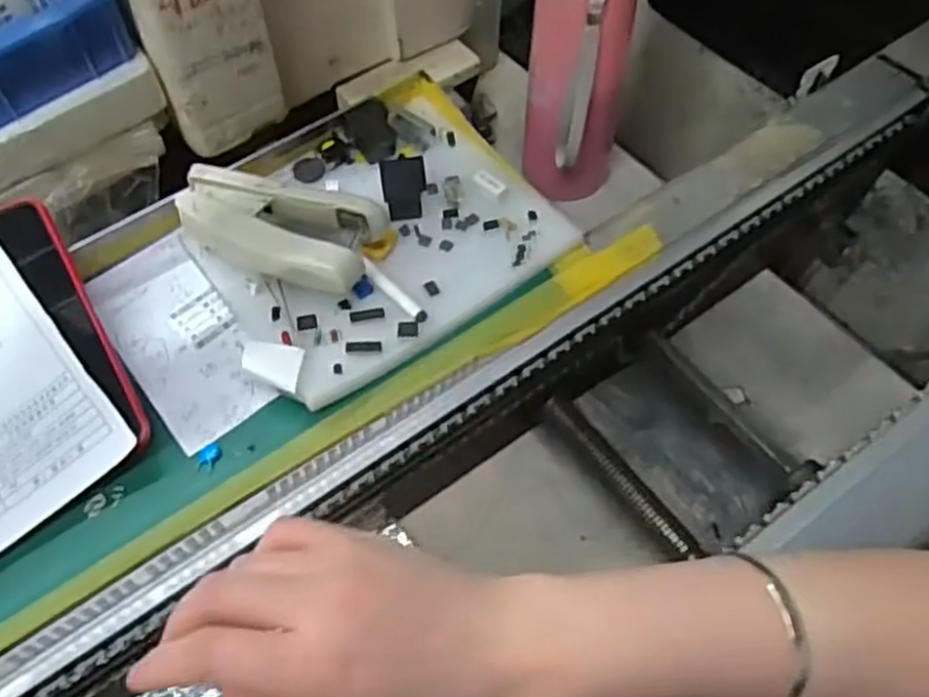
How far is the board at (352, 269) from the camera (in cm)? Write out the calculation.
Edge pixels: (244, 370), (561, 212)
Actual span ≈ 20.5 cm
Span in the image = √((561 - 244)² + (370 - 212)²) = 354 px
Focal length ≈ 780 px
Depth = focal length · actual span / span in the image = 780 · 20.5 / 354 = 45.2 cm
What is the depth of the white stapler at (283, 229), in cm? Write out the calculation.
Edge pixels: (180, 192), (379, 239)
Actual span ≈ 11.5 cm
Span in the image = √((379 - 180)² + (239 - 192)²) = 204 px
Depth = focal length · actual span / span in the image = 780 · 11.5 / 204 = 44.0 cm
